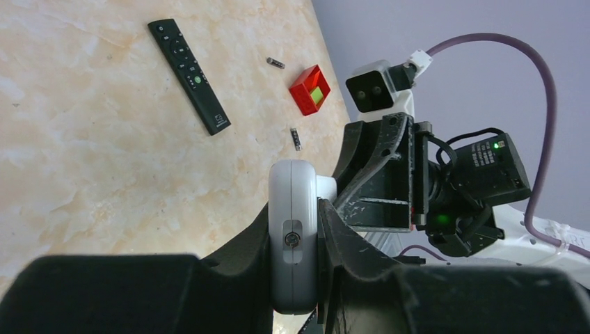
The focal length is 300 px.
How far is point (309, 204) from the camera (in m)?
0.10
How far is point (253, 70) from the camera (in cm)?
50.9
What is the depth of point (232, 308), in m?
0.05
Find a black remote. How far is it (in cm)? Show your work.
Location: (165, 30)
Edge pixels: (159, 20), (222, 129)
Size in the image = √((222 - 159)² + (129 - 20)²) = 126 px
True size ≈ 15.2 cm
Distance = focal length × true size / size in the image = 300 × 15.2 / 126 = 36.2 cm
